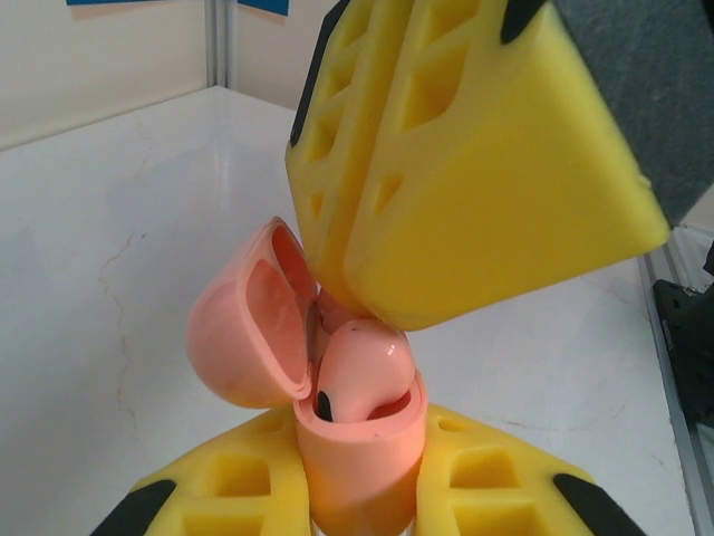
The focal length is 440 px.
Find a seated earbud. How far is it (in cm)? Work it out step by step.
Position in the image: (368, 369)
Endpoints: (363, 420), (370, 319)
Size in pixels = sqrt((370 - 363)**2 + (420 - 319)**2) = 101 px
Physical size ~ 1.5 cm
Distance from the camera = focal length * physical size / size in pixels = 440 * 1.5 / 101 = 6.5 cm
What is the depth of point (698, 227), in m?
0.646
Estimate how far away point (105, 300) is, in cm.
33.9
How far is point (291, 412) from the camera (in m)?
0.081
